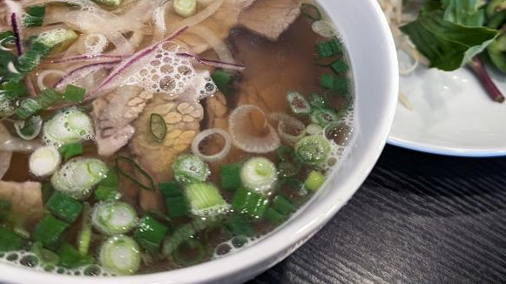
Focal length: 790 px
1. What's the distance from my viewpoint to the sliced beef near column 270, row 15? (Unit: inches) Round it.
13in.
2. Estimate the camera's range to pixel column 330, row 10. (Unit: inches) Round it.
12in.
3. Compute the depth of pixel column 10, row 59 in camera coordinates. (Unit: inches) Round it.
11in.
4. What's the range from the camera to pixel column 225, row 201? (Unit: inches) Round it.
10in.
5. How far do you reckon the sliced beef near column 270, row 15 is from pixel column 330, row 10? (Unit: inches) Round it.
1in.
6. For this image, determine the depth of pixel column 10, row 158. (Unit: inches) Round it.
10in.
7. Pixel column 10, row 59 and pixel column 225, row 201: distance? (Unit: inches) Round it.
4in.
